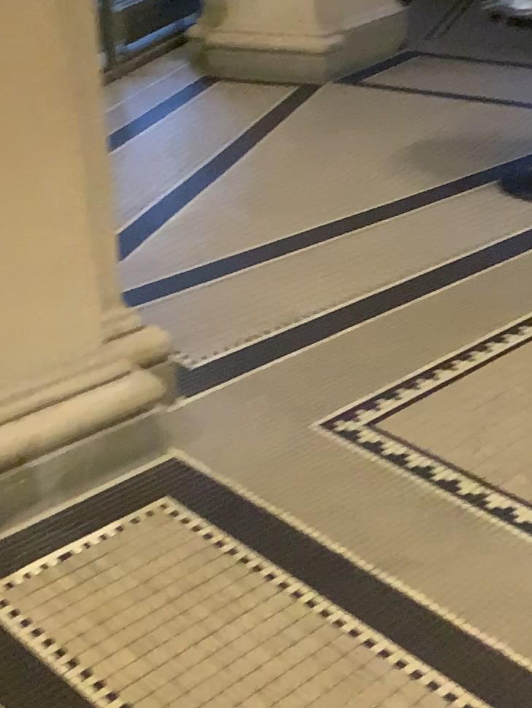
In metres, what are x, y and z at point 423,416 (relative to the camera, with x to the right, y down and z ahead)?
(0.40, 0.16, 2.96)

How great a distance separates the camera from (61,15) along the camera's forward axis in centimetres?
238

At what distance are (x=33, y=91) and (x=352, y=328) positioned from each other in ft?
4.44

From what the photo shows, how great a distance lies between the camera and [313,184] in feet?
15.1

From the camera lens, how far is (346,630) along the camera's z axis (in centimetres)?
223

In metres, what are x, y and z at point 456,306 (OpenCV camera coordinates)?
(0.59, -0.15, 3.56)

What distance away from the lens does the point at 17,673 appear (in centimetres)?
216

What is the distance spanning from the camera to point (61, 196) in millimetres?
2524

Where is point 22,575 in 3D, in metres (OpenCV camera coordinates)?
(-0.49, 0.45, 2.42)

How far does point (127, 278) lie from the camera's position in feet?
12.4

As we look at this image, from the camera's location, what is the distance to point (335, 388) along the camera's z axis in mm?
3106

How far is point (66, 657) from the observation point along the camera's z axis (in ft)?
7.22

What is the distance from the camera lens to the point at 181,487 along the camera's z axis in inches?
106
